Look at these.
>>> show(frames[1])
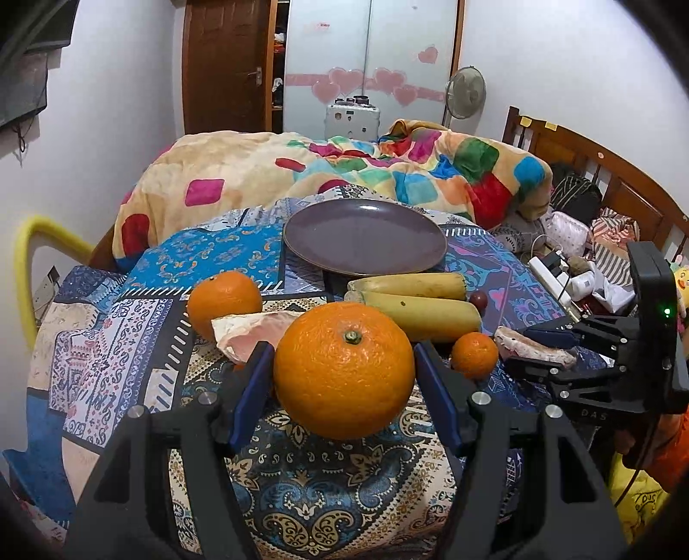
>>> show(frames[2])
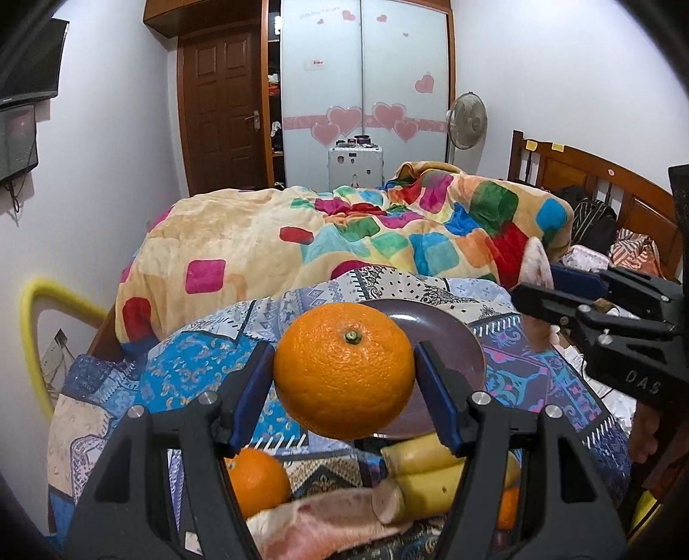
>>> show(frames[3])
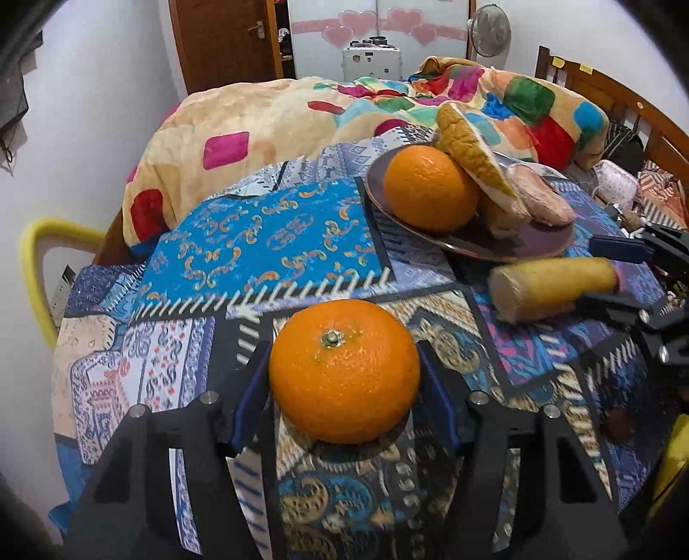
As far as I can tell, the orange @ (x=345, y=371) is 8.4 cm from the camera.
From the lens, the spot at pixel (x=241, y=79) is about 172.9 cm away.
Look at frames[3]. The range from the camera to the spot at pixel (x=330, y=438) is 8.5 cm.
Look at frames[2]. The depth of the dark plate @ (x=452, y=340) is 28.0 cm.
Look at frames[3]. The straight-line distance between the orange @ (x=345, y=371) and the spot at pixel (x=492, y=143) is 55.8 cm.
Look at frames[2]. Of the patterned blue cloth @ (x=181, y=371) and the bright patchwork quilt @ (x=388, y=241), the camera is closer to the patterned blue cloth.
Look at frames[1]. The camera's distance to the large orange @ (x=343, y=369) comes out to 9.2 cm.
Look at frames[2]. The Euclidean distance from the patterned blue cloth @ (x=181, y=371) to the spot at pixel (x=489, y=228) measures 75.4 cm.
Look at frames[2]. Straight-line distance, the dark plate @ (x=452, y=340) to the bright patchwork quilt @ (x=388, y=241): 35.5 cm.
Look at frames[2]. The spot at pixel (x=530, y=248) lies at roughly 13.2 cm from the camera.
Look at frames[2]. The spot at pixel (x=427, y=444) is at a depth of 16.0 cm.
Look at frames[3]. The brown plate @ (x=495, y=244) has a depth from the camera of 16.6 cm.
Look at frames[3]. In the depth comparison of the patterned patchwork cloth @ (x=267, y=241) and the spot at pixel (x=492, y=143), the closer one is the patterned patchwork cloth @ (x=267, y=241).
